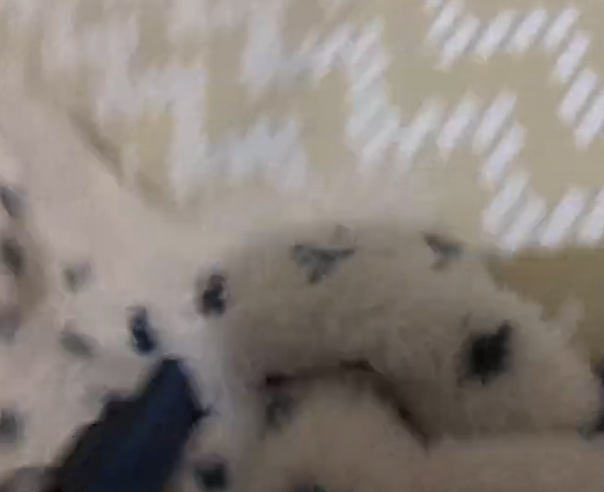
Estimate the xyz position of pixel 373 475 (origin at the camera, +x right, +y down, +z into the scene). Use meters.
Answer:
(0.012, 0.042, 0.097)

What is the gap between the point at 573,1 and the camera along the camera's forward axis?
0.420 feet

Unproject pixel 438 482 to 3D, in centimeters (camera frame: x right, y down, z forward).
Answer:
(2.3, 4.2, 9.1)

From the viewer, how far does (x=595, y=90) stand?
0.387ft

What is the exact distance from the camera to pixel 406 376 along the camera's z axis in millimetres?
107

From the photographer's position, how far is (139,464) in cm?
9.6

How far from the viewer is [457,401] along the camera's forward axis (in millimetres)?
102

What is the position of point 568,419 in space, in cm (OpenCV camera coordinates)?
(4.8, 3.2, 9.2)

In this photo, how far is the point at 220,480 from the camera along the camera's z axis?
0.109 m

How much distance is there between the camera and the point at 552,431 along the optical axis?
0.303ft

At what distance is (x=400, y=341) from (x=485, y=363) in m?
0.017

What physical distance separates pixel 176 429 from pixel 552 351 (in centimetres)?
7.5

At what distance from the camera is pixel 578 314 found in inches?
4.10

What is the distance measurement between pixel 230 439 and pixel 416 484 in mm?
40

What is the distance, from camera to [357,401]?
109 mm
